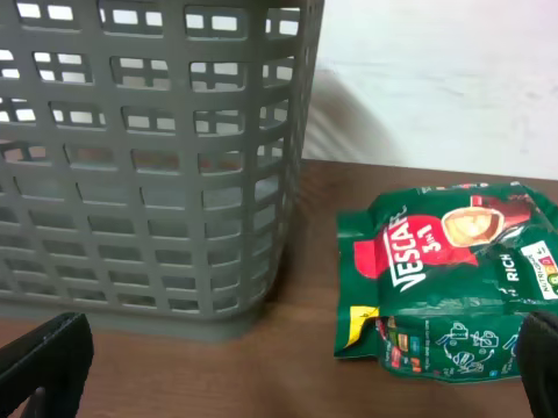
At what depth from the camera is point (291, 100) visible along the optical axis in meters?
0.208

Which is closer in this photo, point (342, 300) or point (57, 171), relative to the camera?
point (57, 171)

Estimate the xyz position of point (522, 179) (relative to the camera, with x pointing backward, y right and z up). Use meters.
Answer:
(-0.573, 0.393, 0.048)

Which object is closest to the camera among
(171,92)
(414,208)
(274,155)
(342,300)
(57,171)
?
(171,92)

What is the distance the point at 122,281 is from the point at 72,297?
0.143 feet

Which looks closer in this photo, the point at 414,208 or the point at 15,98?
the point at 15,98

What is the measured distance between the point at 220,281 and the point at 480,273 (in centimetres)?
18.4

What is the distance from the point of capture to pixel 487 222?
0.978 ft

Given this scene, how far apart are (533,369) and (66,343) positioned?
4.22 inches

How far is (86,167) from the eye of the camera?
20.6 cm

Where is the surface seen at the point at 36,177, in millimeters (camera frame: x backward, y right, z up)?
(-210, -128, 17)

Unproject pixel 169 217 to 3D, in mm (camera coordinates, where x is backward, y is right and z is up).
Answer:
(-219, -61, -5)

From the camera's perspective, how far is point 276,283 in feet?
1.200

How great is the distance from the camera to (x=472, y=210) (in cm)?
31.9

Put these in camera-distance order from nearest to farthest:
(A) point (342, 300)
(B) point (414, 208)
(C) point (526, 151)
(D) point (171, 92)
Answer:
(D) point (171, 92) < (A) point (342, 300) < (B) point (414, 208) < (C) point (526, 151)

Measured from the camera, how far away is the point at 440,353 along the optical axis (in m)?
0.257

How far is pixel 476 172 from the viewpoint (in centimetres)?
59.2

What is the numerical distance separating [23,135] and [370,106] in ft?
1.565

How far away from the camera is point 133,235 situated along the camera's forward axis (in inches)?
9.06

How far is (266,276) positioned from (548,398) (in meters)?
0.220

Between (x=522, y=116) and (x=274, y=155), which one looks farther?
(x=522, y=116)

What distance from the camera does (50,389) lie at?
3.38 inches

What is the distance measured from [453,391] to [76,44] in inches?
12.28
